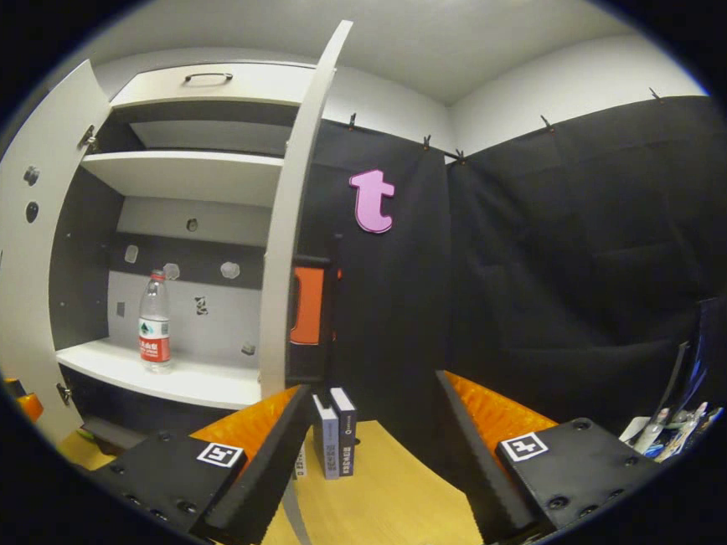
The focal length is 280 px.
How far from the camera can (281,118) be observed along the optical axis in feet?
1.600

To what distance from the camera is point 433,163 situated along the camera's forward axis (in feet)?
3.664

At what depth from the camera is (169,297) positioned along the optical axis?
0.588 m

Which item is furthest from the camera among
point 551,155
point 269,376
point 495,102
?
point 495,102

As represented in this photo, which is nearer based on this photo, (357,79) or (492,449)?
(492,449)

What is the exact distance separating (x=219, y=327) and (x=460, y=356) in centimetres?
91.4

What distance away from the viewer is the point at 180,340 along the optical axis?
0.594 metres

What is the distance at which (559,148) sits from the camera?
72.2 cm

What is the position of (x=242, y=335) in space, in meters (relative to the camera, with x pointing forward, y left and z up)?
(0.655, 0.326, -0.193)

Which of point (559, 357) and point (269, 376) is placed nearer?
point (269, 376)

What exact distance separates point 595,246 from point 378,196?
816mm

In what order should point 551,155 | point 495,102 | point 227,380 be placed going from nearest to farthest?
1. point 227,380
2. point 551,155
3. point 495,102

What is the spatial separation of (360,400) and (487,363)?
0.522 meters

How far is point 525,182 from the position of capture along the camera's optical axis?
86.1cm

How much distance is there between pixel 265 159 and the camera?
41.9cm

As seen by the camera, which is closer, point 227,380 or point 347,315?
point 227,380

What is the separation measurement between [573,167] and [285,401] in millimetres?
1106

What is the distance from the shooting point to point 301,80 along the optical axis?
0.435 m

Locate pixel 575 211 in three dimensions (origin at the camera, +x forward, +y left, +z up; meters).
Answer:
(0.689, -0.731, 0.235)

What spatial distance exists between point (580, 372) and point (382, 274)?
0.834 m

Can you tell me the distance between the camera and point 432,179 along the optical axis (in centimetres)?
109.7

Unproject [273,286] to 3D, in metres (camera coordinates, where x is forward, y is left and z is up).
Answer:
(0.159, 0.056, -0.010)

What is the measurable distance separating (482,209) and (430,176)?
0.284 metres
